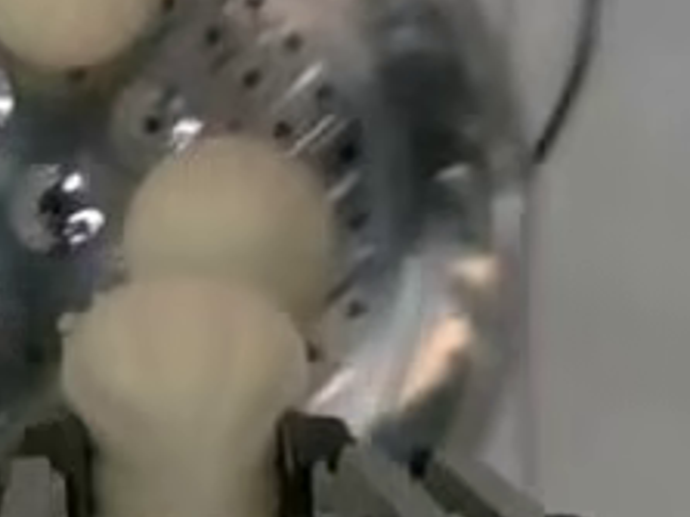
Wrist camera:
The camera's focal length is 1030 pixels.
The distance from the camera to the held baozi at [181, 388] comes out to twenty-three centimetres.
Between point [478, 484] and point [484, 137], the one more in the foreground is point [478, 484].
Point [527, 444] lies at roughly fifty-six centimetres from the camera.
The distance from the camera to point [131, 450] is twenty-three centimetres.
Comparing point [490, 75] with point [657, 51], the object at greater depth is point [657, 51].
